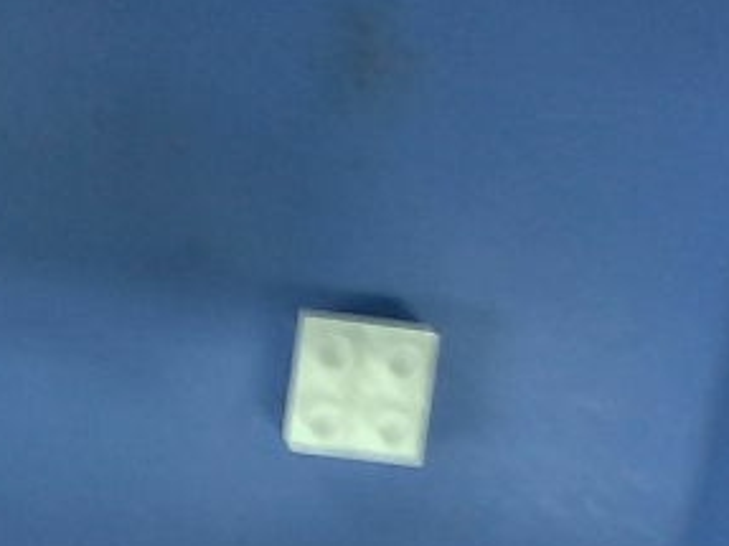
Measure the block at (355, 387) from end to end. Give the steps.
Real size ≈ 3.3 cm
Edges: (289, 379), (430, 398)
Apparent size = √((430 − 289)² + (398 − 379)²) = 142 px
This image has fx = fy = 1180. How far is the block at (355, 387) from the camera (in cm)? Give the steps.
Depth = focal length × real size ÷ apparent size = 1180 × 3.3 ÷ 142 = 27.4 cm
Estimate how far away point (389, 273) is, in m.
0.294
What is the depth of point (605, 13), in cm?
29.1
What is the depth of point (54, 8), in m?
0.282
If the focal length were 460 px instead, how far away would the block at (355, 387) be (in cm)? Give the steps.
Depth = focal length × real size ÷ apparent size = 460 × 3.3 ÷ 142 = 10.7 cm
